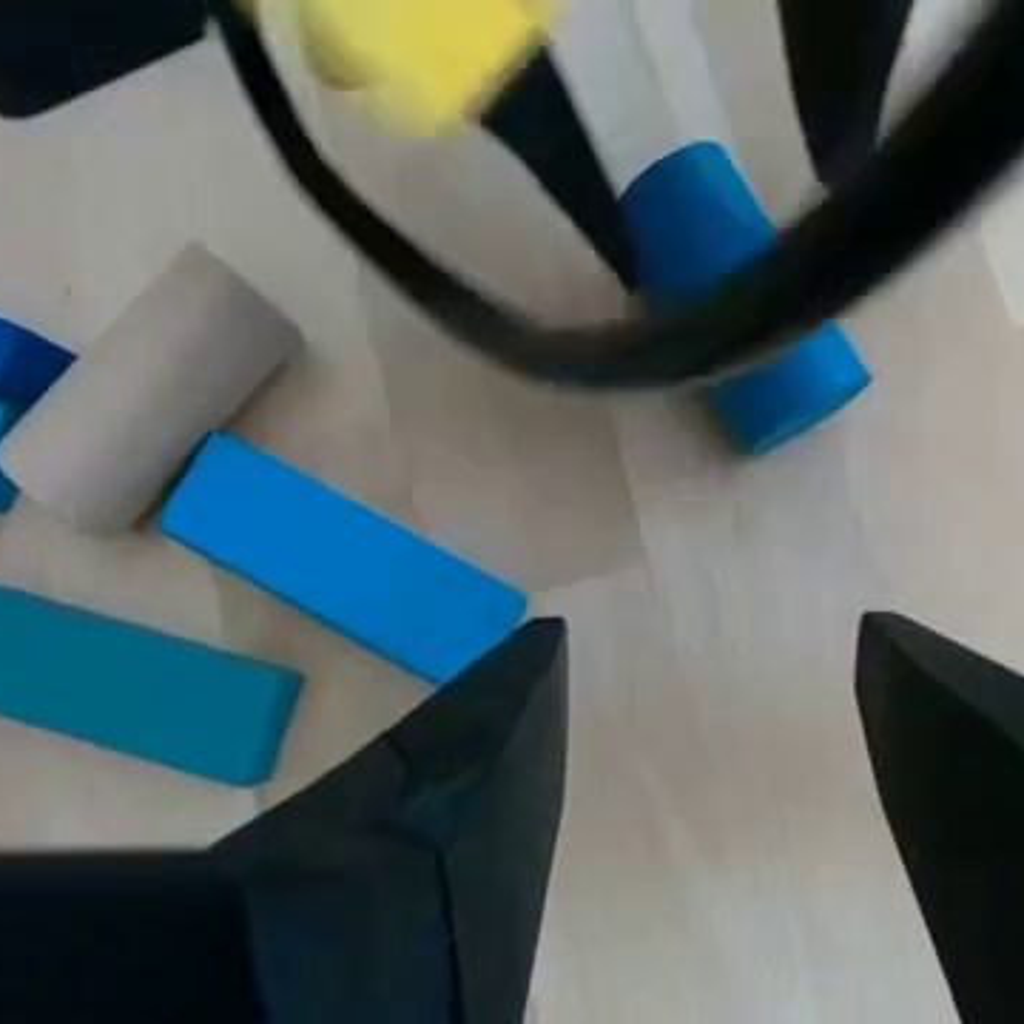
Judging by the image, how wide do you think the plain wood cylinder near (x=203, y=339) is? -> The plain wood cylinder near (x=203, y=339): about 29 millimetres.
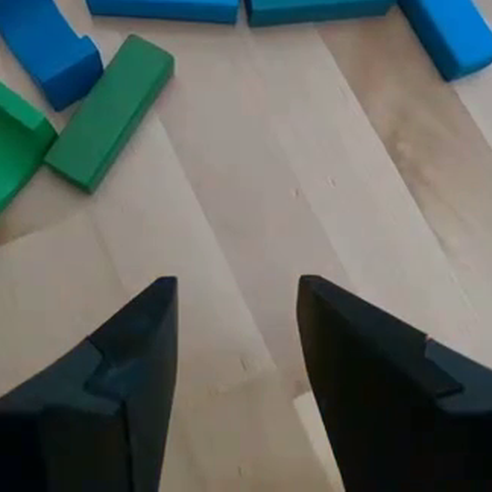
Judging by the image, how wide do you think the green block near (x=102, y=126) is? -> The green block near (x=102, y=126): about 26 millimetres.
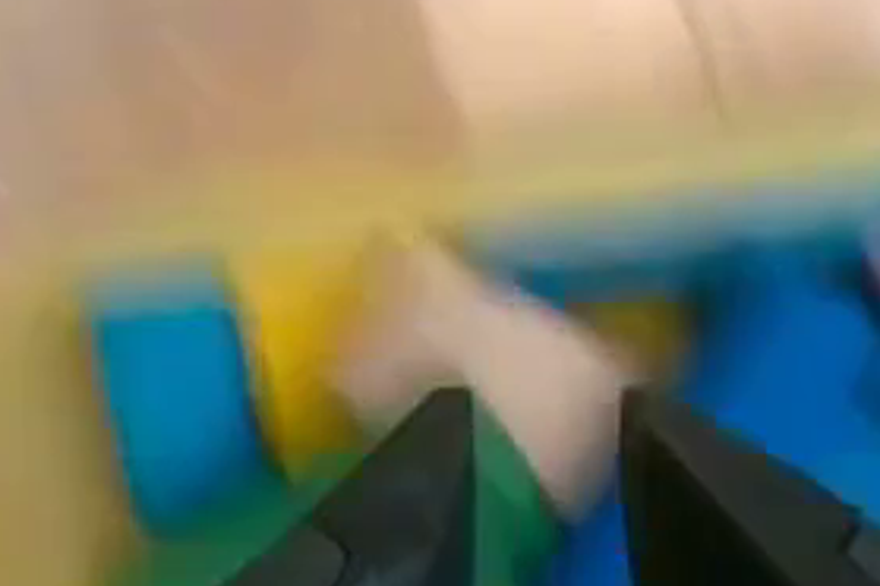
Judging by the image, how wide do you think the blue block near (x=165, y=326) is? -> The blue block near (x=165, y=326): about 26 millimetres.
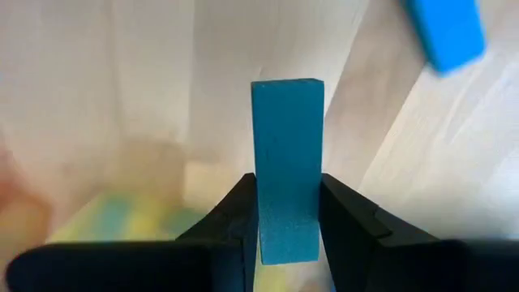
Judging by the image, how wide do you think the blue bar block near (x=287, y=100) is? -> The blue bar block near (x=287, y=100): about 23 millimetres.
